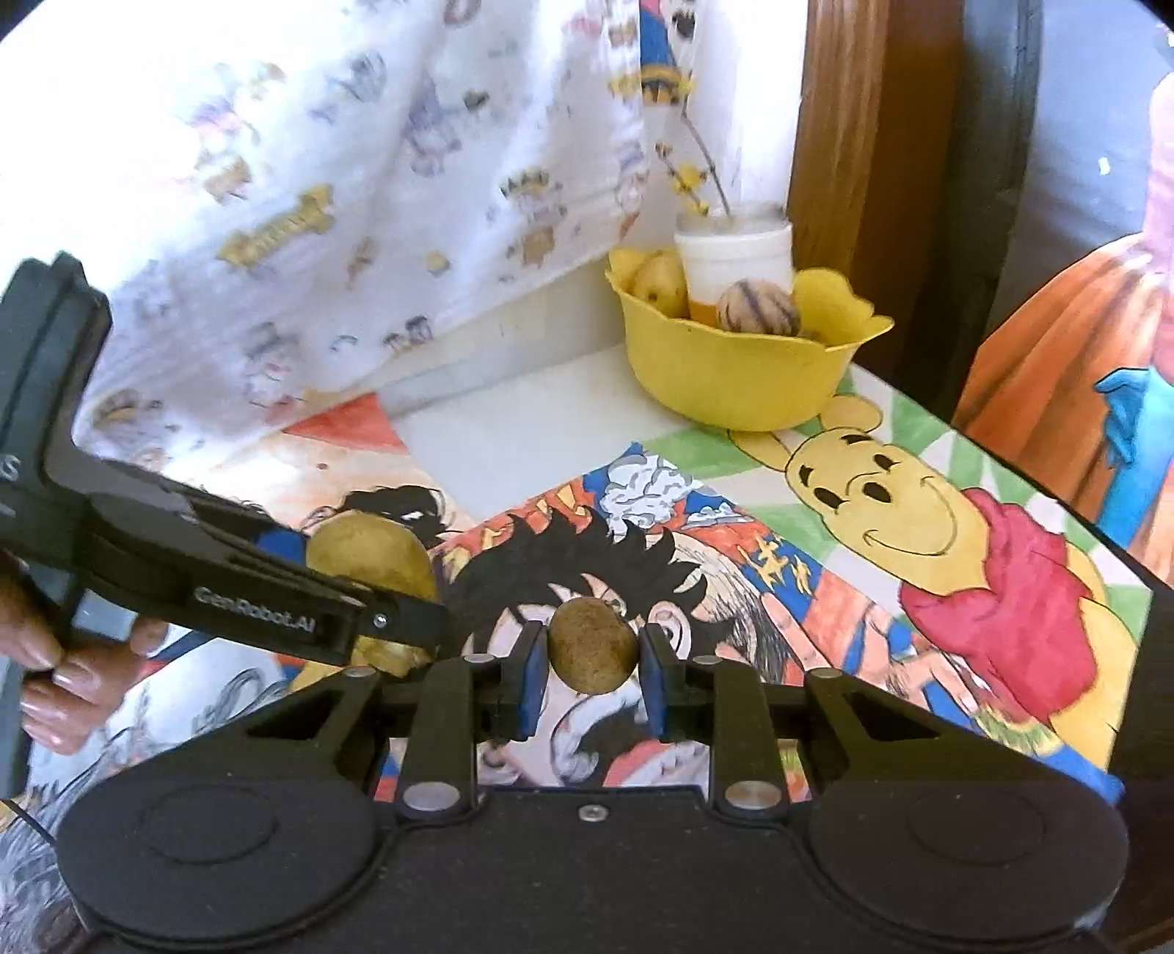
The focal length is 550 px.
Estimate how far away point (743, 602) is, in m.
0.27
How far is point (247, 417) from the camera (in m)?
0.29
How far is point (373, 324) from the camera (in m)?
0.33
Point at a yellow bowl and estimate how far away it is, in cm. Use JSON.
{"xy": [723, 379], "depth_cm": 34.0}
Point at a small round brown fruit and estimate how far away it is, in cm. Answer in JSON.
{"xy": [593, 643], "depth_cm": 13.2}
